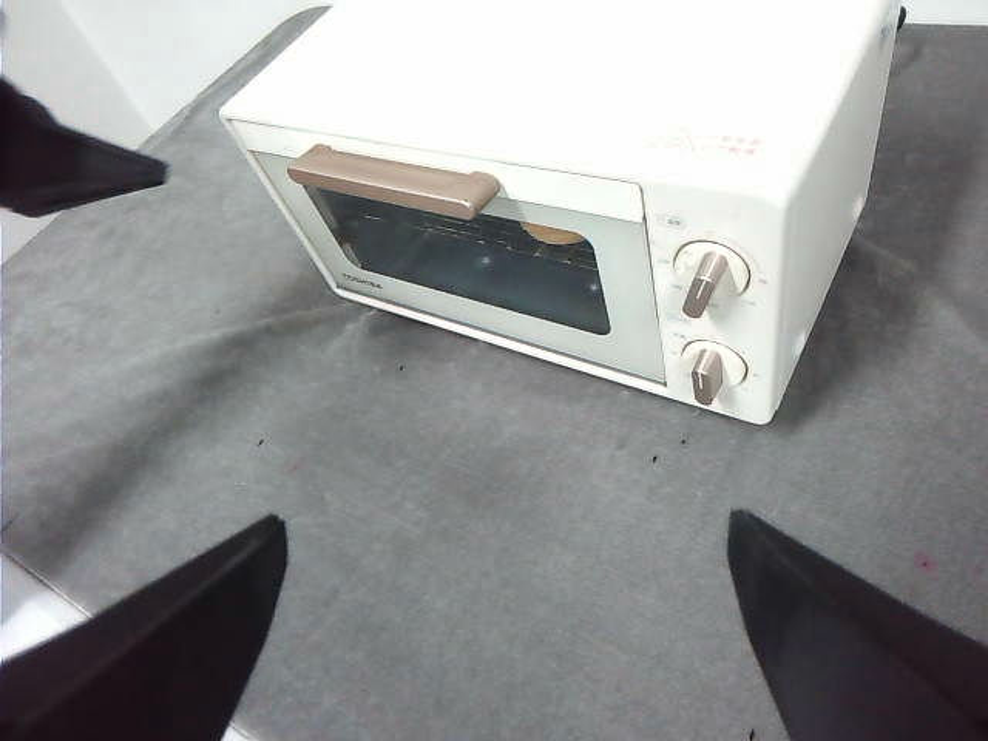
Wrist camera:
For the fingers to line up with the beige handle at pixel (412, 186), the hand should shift 5.1 centimetres to the left.
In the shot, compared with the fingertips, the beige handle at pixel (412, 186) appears higher.
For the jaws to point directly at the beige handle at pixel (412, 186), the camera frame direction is up.
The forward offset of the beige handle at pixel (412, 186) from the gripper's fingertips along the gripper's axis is 28.1 centimetres.
